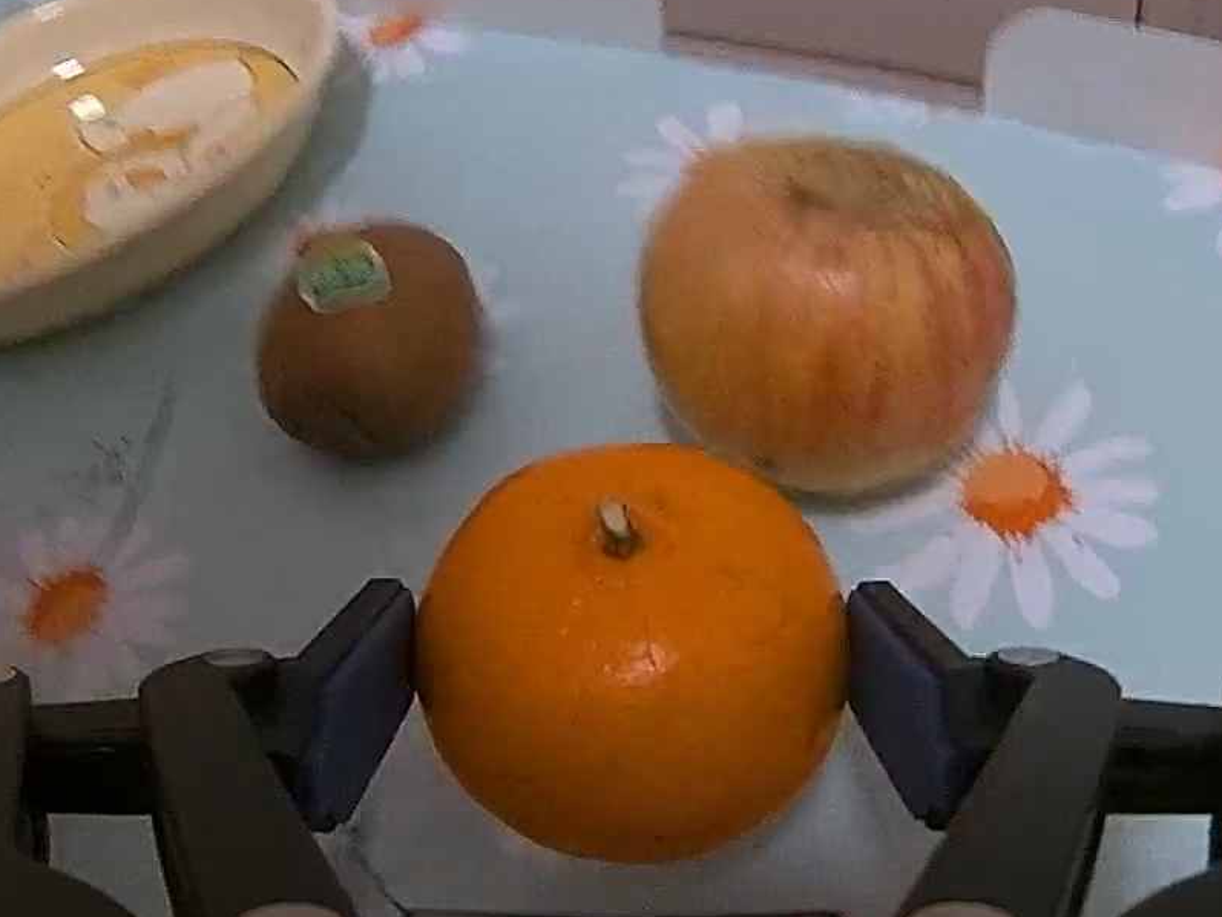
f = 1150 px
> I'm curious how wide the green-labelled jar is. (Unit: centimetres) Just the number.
Green-labelled jar not visible.
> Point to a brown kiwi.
(368, 341)
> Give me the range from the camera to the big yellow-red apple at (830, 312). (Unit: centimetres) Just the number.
19.2
